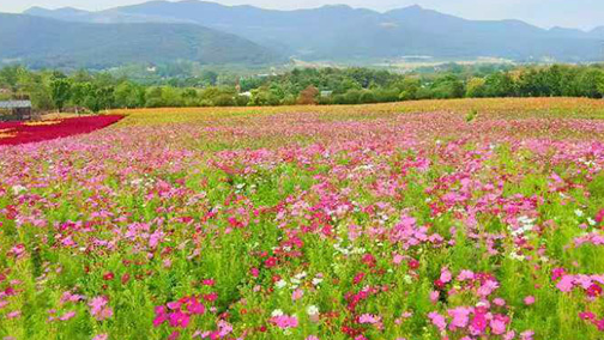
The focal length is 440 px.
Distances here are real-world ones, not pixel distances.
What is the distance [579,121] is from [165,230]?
63.9ft

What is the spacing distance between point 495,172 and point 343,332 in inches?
184

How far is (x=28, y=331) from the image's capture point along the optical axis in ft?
14.6

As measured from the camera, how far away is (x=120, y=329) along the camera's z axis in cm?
449

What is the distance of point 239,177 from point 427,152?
4.42 metres

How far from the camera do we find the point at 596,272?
4490 millimetres

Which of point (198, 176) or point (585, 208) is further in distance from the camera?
point (198, 176)

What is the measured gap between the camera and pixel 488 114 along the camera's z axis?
3305 centimetres

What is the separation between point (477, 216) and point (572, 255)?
4.23ft

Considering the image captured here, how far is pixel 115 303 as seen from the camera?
4.97 meters

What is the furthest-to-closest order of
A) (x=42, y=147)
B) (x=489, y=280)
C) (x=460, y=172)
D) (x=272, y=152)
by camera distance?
1. (x=42, y=147)
2. (x=272, y=152)
3. (x=460, y=172)
4. (x=489, y=280)

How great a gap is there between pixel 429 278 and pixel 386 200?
7.07 feet

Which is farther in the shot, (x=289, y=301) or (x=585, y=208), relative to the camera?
(x=585, y=208)

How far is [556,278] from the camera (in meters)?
4.24

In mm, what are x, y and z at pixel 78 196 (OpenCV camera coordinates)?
(-4125, 496, 8149)

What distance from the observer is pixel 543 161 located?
8325 mm

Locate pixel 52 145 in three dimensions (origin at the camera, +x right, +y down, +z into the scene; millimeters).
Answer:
(-10067, -993, 17760)

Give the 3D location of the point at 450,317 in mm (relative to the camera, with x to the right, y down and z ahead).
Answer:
(1242, 1241, 3704)

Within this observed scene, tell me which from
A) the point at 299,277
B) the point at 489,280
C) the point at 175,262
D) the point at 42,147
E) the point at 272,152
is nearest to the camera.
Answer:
the point at 489,280

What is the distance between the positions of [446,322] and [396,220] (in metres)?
2.01

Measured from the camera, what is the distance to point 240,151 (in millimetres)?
13120

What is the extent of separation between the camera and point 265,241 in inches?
248

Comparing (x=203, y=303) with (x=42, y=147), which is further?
(x=42, y=147)
